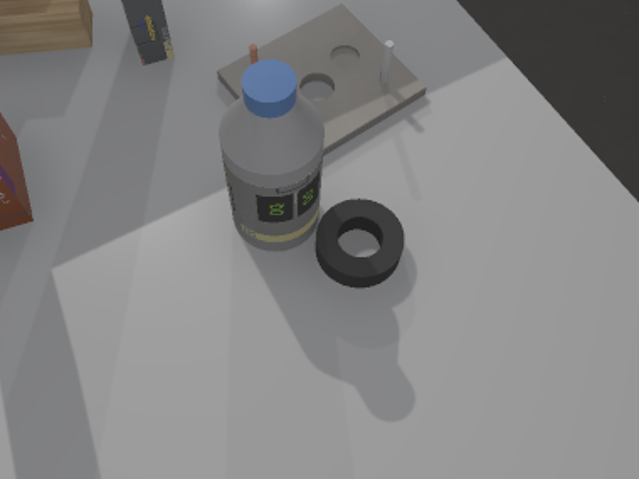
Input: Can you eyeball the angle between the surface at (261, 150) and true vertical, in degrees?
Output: 34
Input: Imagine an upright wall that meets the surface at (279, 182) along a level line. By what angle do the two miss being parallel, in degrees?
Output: 1
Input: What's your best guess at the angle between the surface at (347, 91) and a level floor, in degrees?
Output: 0
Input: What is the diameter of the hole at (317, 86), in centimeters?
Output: 3
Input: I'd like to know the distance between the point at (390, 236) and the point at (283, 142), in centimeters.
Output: 12
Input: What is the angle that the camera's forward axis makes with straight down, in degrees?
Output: 28
